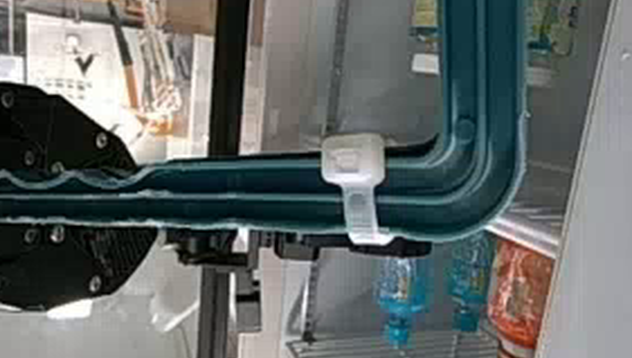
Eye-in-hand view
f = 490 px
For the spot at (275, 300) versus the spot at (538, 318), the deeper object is the spot at (275, 300).
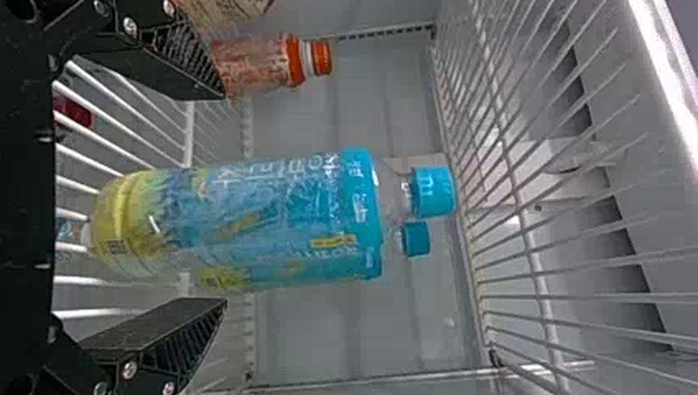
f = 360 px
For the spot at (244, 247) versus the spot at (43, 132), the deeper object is the spot at (244, 247).
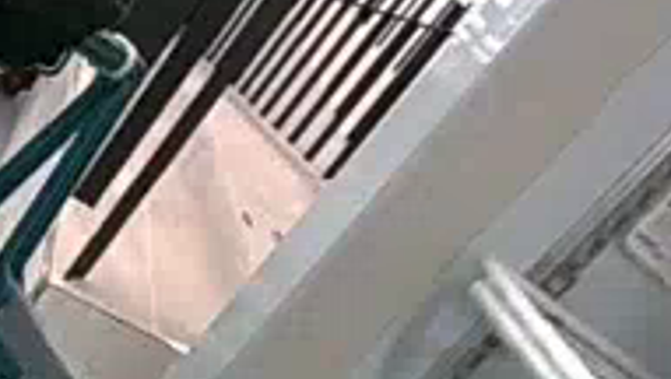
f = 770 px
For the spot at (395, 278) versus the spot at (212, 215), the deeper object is the spot at (212, 215).
